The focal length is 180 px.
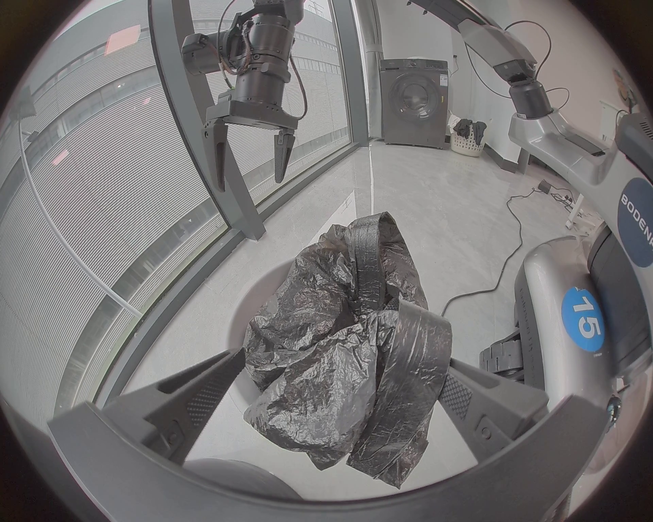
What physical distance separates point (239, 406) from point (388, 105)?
79.90 inches

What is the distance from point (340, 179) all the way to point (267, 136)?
46.9 cm

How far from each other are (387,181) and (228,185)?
2.615ft

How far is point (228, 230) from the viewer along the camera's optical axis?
68.4cm

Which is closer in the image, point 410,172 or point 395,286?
point 395,286

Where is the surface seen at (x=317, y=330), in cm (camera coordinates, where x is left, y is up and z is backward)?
(0.9, -6.8, -16.4)

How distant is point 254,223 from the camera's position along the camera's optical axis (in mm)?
645

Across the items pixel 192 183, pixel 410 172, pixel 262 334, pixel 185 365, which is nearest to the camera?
pixel 262 334

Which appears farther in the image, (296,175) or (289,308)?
(296,175)

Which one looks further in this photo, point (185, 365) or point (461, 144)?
point (461, 144)

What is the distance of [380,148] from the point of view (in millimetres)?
1430

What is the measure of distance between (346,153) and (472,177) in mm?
952

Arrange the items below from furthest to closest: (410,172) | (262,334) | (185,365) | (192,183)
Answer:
(410,172) > (192,183) > (185,365) > (262,334)

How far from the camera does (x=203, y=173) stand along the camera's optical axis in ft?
1.63

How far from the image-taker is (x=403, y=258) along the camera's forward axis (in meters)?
0.18

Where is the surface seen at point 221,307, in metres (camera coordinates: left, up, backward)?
(0.325, -0.143, -0.484)

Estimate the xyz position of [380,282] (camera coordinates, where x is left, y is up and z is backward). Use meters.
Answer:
(-0.052, -0.021, -0.166)

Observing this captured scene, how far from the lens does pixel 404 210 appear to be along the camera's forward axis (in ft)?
2.31

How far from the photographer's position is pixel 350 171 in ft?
3.44

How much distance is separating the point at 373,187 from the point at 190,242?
876 millimetres

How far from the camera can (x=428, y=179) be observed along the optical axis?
35.31 inches

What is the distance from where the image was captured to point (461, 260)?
486 mm

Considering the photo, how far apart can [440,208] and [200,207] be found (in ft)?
3.23
